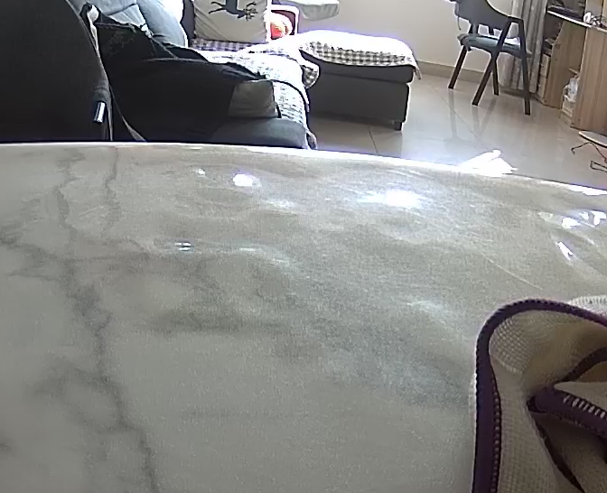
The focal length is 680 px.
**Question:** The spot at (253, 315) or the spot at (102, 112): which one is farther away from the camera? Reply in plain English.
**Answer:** Looks like the spot at (102, 112).

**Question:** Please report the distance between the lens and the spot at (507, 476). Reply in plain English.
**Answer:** Somewhere near 15.3 cm.

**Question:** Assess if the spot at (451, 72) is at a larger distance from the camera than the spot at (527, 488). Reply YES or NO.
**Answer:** YES

